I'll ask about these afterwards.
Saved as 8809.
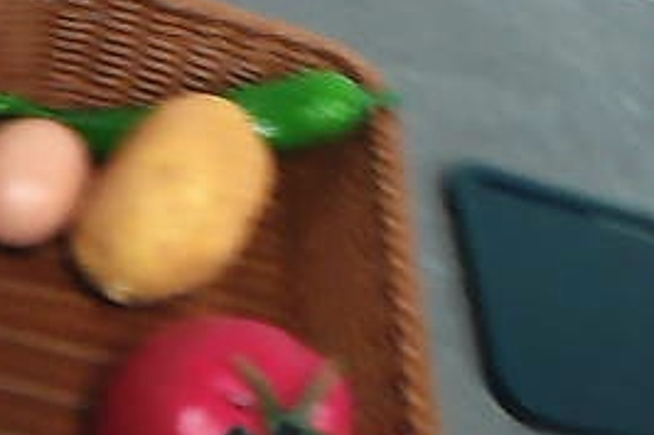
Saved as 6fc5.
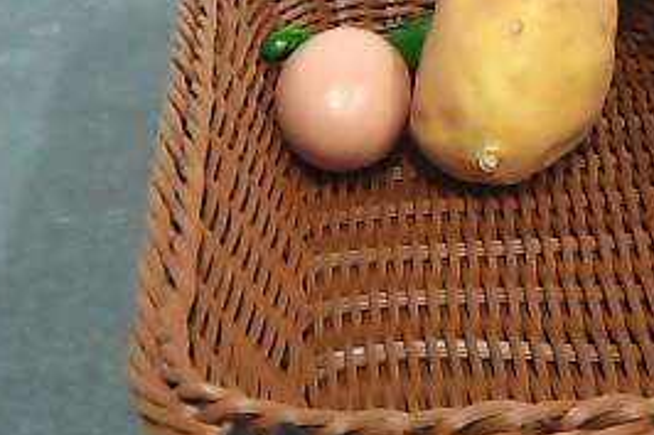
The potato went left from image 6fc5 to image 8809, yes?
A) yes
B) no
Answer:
A
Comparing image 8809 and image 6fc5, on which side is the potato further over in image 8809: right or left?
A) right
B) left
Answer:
B
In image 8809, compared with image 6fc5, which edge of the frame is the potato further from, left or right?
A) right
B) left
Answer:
A
